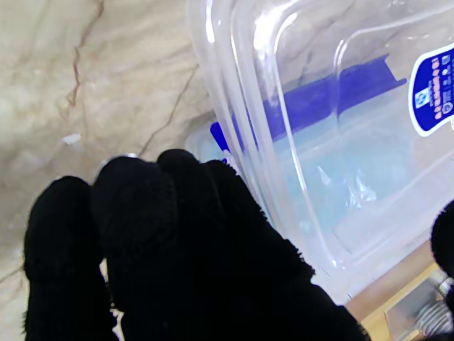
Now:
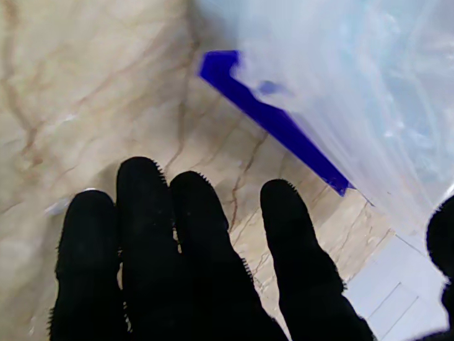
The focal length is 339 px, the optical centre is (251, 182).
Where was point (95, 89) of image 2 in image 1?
[129, 69]
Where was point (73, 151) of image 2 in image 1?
[98, 104]
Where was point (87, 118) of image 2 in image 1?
[116, 85]
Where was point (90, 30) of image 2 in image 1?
[142, 33]
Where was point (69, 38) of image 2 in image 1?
[128, 34]
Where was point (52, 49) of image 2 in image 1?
[114, 38]
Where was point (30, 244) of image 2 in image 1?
[42, 159]
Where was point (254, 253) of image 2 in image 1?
hidden
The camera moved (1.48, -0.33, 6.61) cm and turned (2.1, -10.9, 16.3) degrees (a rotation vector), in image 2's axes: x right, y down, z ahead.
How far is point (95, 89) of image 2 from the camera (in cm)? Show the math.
Match in image 1: (129, 69)
Lens distortion: small
Without the rotation = (129, 69) rotated by (-2.1, 10.9, -16.3) degrees = (175, 116)
Parallax in x = 175 - 95 = 80 px
Pixels from centre = 175 - 251 = -76 px
Depth = (focal length · move right - pixels from centre · move ahead) / parallax = (339 · 1.48 - (-76) · 6.61) / 80 = (501.72 - (-502.36)) / 80 = 1004.08 / 80 = 12.6 cm
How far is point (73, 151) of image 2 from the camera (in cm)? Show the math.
Match in image 1: (98, 104)
Lens distortion: small
Without the rotation = (98, 104) rotated by (-2.1, 10.9, -16.3) degrees = (158, 156)
Parallax in x = 158 - 73 = 85 px
Pixels from centre = 158 - 251 = -93 px
Depth = (focal length · move right - pixels from centre · move ahead) / parallax = (339 · 1.48 - (-93) · 6.61) / 85 = (501.72 - (-614.73)) / 85 = 1116.45 / 85 = 13.1 cm
